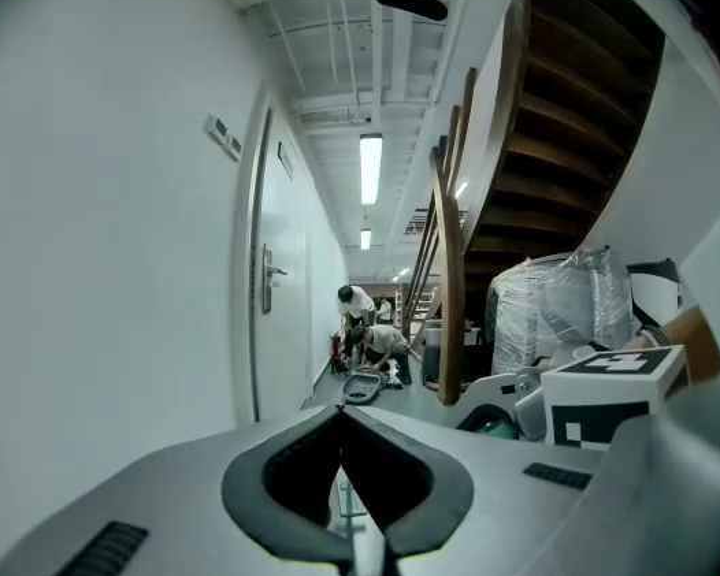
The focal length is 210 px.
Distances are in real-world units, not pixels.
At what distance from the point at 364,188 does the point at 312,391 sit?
280.2 centimetres

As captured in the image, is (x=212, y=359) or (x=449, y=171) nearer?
(x=212, y=359)

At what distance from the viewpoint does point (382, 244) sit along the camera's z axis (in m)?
4.181

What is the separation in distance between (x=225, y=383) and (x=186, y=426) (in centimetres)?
28.1

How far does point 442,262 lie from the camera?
6.925ft

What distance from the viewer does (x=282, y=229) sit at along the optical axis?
1.482 m

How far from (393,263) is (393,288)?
509 millimetres

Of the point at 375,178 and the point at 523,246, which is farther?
the point at 375,178

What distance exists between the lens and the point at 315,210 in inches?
103.63

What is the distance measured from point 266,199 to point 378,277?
10.839 feet

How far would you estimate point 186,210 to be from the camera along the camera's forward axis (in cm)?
58.9

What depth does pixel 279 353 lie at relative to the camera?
1.400 meters

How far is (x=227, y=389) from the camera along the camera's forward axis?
2.554 ft

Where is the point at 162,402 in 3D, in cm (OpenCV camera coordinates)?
(-60.8, 35.3, 41.5)

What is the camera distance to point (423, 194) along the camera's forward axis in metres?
3.296

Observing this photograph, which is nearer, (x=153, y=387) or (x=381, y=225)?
(x=153, y=387)

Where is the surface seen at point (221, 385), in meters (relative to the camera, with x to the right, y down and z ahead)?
(-0.608, 0.428, 0.733)

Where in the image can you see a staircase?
(559, 138)
